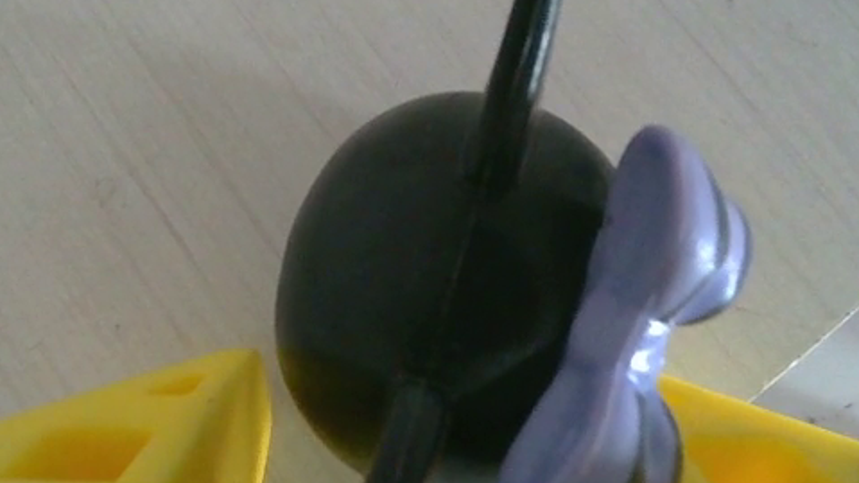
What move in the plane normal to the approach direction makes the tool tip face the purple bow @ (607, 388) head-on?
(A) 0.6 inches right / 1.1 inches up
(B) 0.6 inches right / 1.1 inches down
A
